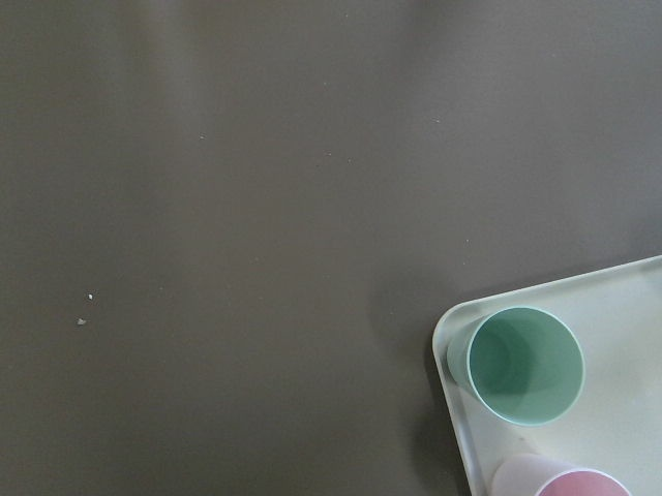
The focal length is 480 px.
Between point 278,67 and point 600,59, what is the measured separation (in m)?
0.30

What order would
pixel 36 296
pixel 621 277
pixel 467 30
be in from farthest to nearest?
pixel 467 30 → pixel 621 277 → pixel 36 296

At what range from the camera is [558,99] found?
17.10 inches

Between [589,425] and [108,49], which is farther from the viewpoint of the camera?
[108,49]

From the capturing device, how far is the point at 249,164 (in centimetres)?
41.0

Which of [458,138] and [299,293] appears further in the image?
[458,138]

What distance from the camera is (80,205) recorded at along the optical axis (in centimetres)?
39.7

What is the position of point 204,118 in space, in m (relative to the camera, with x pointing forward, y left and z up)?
(0.414, 0.110, 0.114)

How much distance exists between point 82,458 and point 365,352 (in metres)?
0.23

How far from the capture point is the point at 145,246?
0.39m

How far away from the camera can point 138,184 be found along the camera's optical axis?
1.320 ft

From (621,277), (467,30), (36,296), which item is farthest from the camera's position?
(467,30)

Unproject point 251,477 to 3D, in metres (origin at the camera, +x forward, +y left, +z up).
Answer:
(0.369, 0.061, -0.175)

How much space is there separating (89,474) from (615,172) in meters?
0.50

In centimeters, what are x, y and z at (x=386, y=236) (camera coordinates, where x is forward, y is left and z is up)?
(40.6, -4.6, 1.2)

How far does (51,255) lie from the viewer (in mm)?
389

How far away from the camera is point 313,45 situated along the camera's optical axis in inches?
16.96

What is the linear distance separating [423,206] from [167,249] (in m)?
0.22

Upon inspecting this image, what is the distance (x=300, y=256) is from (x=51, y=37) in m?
0.29

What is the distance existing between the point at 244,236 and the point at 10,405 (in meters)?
0.22

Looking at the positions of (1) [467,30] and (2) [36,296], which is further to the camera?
(1) [467,30]

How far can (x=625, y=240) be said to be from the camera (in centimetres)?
41.6

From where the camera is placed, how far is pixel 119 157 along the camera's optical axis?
405 millimetres
